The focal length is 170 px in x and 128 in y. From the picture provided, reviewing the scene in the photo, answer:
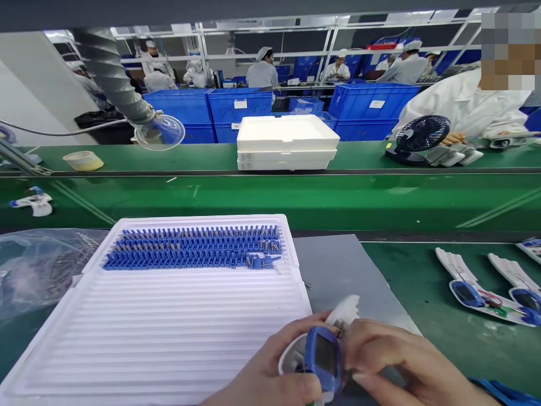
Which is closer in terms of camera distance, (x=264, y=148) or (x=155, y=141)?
(x=264, y=148)

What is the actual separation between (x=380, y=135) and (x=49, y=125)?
10.171 feet

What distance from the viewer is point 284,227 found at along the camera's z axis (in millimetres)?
384

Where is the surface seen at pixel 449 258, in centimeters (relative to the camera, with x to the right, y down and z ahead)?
(36.2, 15.2, 40.6)

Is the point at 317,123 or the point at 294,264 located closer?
the point at 294,264

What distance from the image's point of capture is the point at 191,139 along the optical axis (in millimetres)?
1713

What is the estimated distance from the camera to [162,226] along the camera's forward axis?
1.168 feet

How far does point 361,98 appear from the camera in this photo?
1.591 metres

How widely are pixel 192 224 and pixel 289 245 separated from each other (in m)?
0.213

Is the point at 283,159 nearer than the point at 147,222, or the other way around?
the point at 147,222

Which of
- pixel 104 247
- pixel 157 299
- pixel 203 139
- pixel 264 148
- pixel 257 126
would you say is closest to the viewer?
pixel 157 299

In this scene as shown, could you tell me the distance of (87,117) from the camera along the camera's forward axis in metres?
1.521

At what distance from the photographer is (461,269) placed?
38.3 cm

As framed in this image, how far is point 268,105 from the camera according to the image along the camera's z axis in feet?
5.130

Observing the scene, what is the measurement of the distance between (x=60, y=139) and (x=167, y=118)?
1940 millimetres

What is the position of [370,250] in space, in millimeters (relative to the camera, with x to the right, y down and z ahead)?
(214, 138, 412)

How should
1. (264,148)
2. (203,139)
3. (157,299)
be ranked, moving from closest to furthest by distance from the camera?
(157,299), (264,148), (203,139)

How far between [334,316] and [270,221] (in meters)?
0.233

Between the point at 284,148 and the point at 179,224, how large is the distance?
0.454 metres

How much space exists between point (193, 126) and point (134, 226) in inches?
66.04

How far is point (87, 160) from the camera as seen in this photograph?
0.615m

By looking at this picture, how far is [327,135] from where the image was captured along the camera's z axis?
61.7 cm

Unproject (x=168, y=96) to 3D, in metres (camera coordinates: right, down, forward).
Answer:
(-0.827, -1.151, 1.341)
